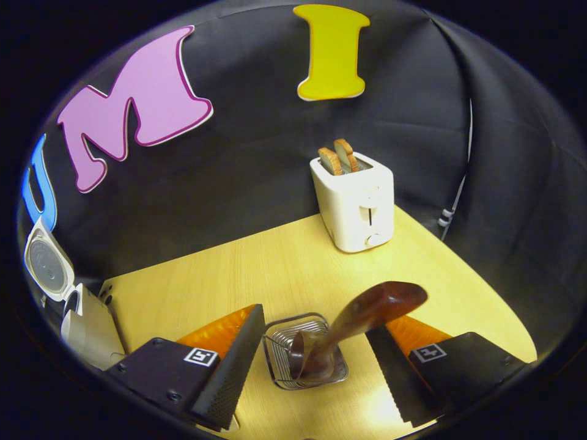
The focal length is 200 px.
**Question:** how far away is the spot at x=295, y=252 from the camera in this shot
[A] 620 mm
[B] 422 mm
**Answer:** B

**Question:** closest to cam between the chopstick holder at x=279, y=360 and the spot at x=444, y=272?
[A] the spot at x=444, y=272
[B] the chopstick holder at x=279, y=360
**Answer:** B

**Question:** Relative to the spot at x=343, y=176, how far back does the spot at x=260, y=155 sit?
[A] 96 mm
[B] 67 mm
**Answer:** B

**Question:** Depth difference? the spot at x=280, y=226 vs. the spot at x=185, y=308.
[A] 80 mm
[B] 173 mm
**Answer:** B

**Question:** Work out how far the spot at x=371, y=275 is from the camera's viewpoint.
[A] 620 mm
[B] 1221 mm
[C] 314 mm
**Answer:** C

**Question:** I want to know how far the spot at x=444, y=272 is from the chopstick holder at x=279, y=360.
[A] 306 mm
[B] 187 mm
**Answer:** A

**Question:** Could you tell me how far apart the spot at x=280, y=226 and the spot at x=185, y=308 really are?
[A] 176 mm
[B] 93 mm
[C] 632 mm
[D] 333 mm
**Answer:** D

